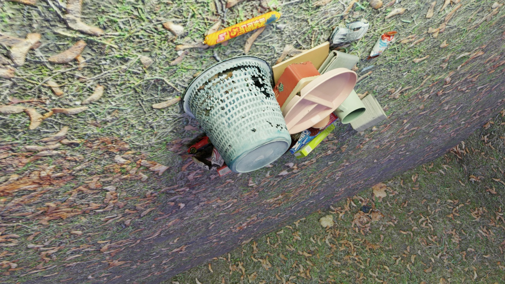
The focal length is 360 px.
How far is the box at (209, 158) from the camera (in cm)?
105.8
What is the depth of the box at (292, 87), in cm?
91.1
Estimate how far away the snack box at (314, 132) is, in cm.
122.0
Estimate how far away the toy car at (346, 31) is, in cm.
84.7
